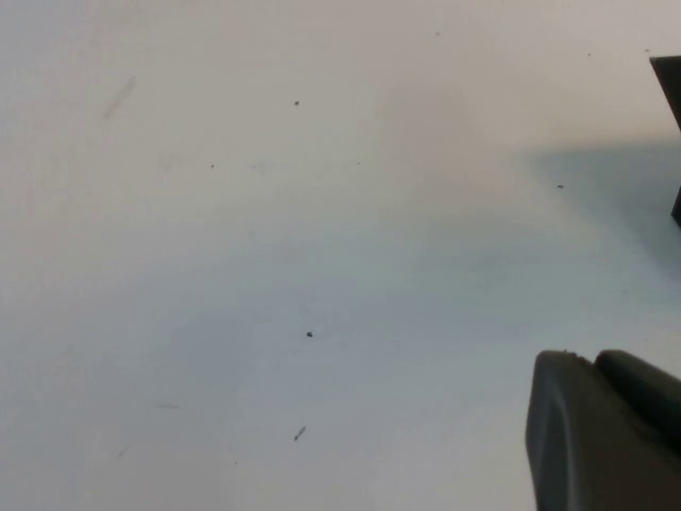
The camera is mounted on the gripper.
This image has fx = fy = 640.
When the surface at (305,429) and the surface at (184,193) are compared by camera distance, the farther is the surface at (184,193).
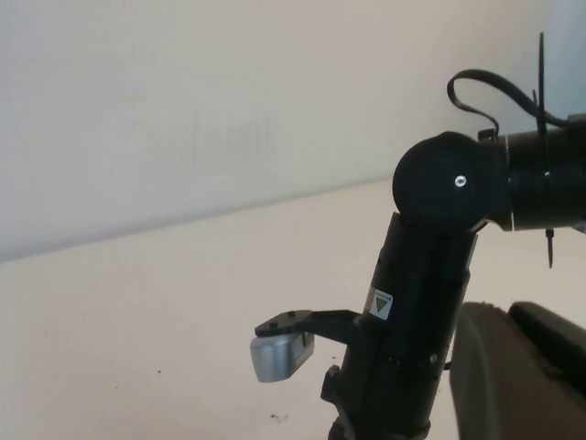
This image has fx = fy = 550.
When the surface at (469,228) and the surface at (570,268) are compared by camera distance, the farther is the surface at (570,268).
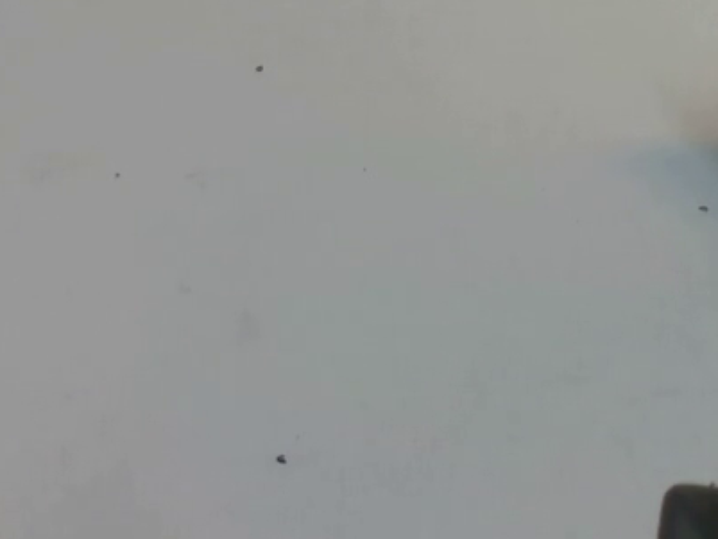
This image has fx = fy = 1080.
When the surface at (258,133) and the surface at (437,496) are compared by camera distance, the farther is the surface at (258,133).
